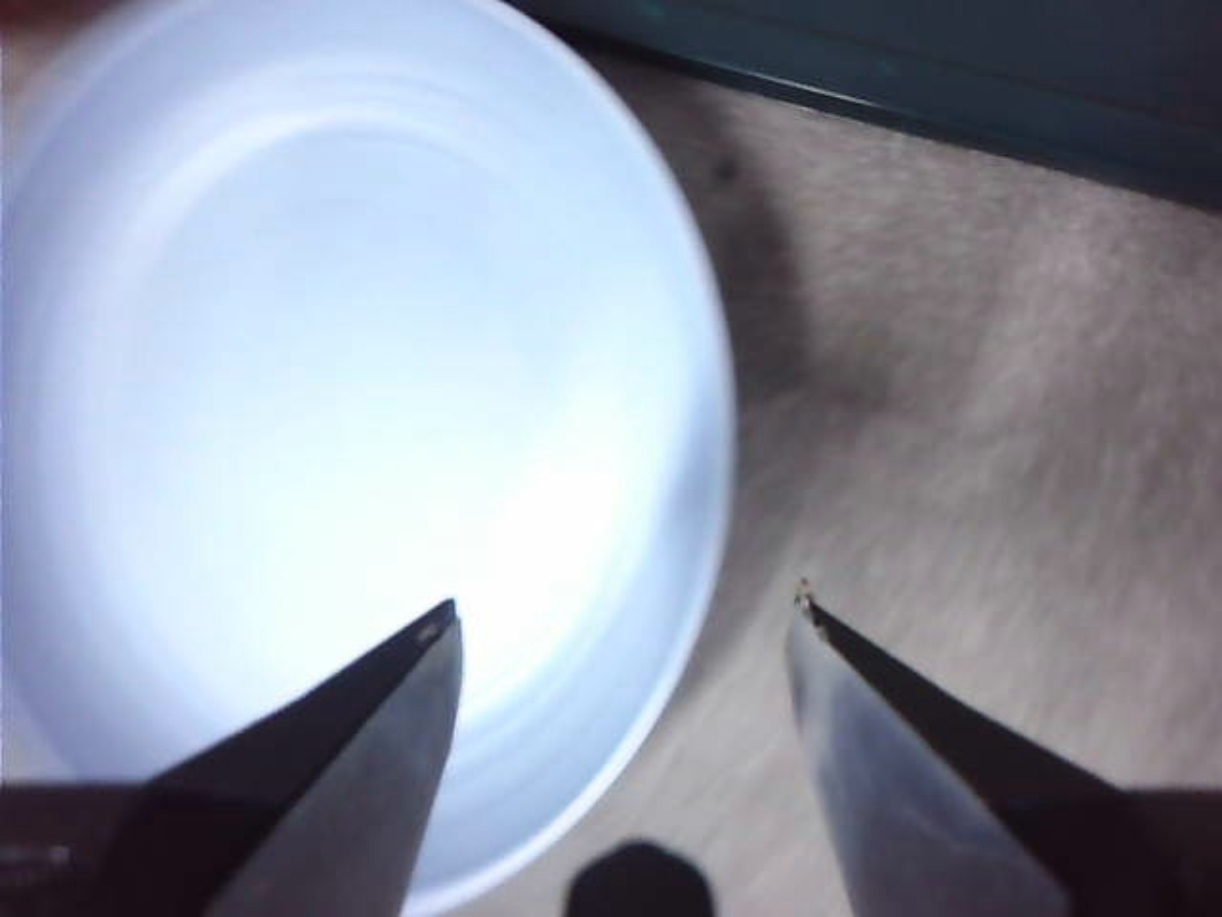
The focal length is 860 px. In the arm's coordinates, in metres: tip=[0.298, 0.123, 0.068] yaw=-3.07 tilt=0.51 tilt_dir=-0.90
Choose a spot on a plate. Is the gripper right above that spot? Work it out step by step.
Plate: pixel (367, 352)
Going straight down, the gripper lands at: (688, 593)
Offset right in the picture ~ -0.077 m
Offset up in the picture ~ 0.052 m
Picture right, in the arm's axes = (cos(yaw), sin(yaw)) = (cos(-3.07), sin(-3.07)) = (-0.997, -0.072)
Picture up, in the arm's axes = (-sin(yaw), cos(yaw)) = (0.072, -0.997)
Move = offset right * picture right + offset up * picture up = -0.077 * (-0.997, -0.072) + 0.052 * (0.072, -0.997) = (0.081, -0.046) m
Goal = tip + move = (0.298, 0.123) + (0.081, -0.046) = (0.379, 0.077) m
Length of the move = sqrt(0.081**2 + (-0.046)**2) = 0.093 m
Lined up (within 0.02 m)? 0.093 >= 0.02, so no
